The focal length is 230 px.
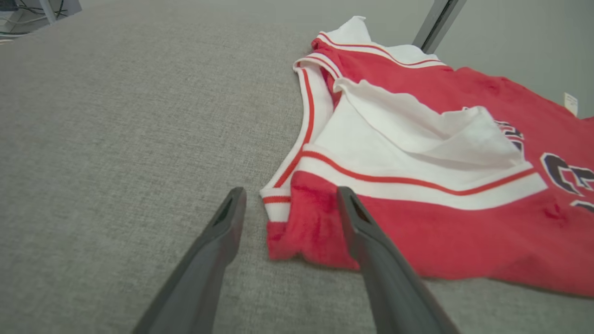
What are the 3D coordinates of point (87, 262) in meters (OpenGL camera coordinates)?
(-0.085, -0.034, -0.089)

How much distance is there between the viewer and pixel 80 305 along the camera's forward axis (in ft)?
0.266

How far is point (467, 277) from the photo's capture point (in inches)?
4.33

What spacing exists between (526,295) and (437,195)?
0.240 ft

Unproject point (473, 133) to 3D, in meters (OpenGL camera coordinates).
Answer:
(0.104, 0.026, -0.132)

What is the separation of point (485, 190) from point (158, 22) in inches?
12.64

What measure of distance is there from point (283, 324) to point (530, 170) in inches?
6.56

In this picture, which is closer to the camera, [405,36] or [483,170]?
[483,170]

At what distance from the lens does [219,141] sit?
5.26 inches

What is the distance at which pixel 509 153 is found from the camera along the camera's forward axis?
0.438 feet

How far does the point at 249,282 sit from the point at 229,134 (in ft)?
0.280

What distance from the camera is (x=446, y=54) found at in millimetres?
596

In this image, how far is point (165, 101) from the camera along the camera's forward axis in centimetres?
14.7

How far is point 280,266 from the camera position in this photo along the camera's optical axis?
102 mm

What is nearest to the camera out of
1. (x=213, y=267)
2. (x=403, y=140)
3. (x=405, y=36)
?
(x=213, y=267)

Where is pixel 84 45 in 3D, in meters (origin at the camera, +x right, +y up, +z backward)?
(-0.179, 0.111, -0.180)

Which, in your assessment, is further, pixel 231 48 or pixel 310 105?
pixel 231 48

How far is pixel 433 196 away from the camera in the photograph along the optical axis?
123 mm

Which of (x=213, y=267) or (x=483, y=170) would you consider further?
(x=483, y=170)

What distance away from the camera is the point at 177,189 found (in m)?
0.112

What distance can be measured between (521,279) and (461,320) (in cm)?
4.4

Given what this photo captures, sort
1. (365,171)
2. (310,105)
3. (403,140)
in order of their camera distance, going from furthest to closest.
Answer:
(310,105) > (403,140) > (365,171)

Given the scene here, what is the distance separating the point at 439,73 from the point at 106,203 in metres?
0.304
